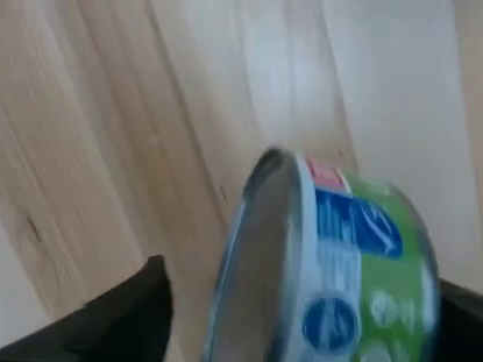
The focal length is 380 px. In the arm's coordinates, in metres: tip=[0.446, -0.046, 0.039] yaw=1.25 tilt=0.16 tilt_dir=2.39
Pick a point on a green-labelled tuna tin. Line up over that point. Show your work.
Green-labelled tuna tin: pixel (325, 309)
Going straight down, the gripper lands at: (282, 275)
Error right in the image ~ 0.000 m
Error up in the image ~ 0.013 m, ignoring height (the point only appears below the landing spot because of the viewpoint)
Image right, in the arm's axes = (cos(yaw), sin(yaw)) = (cos(1.25), sin(1.25)) = (0.315, 0.949)
Image up, in the arm's axes = (-sin(yaw), cos(yaw)) = (-0.949, 0.315)
Move = error right * image right + error up * image up = 0.000 * (0.315, 0.949) + 0.013 * (-0.949, 0.315) = (-0.012, 0.004) m
New position = tip + move = (0.446, -0.046) + (-0.012, 0.004) = (0.434, -0.042) m
Length of the move = sqrt((-0.012)**2 + 0.004**2) = 0.013 m
Lined up before moving (within 0.02 m)? 0.013 < 0.02, so yes
